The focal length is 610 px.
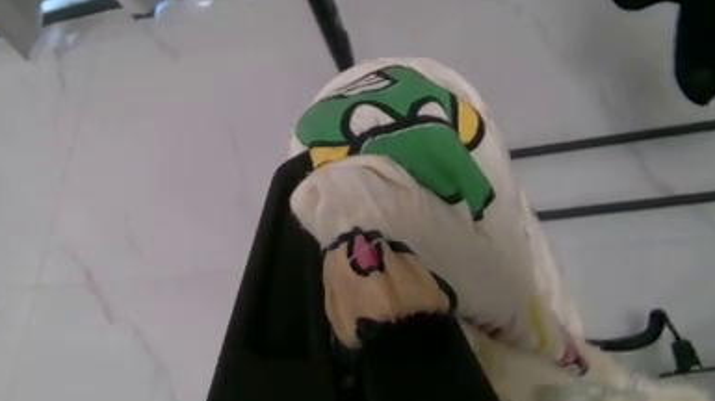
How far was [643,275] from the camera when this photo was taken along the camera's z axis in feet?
3.712

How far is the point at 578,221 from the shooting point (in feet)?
3.923

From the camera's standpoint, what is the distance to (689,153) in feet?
3.966

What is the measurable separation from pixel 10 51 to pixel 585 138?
1.677 metres

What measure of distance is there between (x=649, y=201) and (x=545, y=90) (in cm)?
31.1

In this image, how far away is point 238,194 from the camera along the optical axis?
4.562ft

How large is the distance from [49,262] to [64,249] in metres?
0.049

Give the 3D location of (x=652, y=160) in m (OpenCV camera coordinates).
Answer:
(0.545, -0.077, 1.217)

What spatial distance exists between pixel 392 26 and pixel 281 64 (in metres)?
0.293

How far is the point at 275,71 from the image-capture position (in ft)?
5.021

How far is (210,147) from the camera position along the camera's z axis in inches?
57.85

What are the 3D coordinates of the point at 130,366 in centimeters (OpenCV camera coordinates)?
(-49.3, 36.2, 126.2)

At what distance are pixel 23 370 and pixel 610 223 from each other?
4.217 ft

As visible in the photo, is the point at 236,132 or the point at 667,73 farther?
the point at 236,132

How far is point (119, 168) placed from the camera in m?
1.503

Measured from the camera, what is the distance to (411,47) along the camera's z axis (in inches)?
57.44

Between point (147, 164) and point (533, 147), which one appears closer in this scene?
point (533, 147)

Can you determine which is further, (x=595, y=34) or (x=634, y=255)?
(x=595, y=34)

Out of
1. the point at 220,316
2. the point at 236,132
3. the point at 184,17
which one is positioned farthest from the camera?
the point at 184,17

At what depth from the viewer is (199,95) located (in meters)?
1.551

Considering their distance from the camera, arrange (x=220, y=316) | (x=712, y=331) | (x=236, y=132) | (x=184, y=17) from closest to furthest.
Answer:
1. (x=712, y=331)
2. (x=220, y=316)
3. (x=236, y=132)
4. (x=184, y=17)

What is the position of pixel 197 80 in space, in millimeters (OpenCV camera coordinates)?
(-430, -323, 1572)

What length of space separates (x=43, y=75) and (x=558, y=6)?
1425 mm
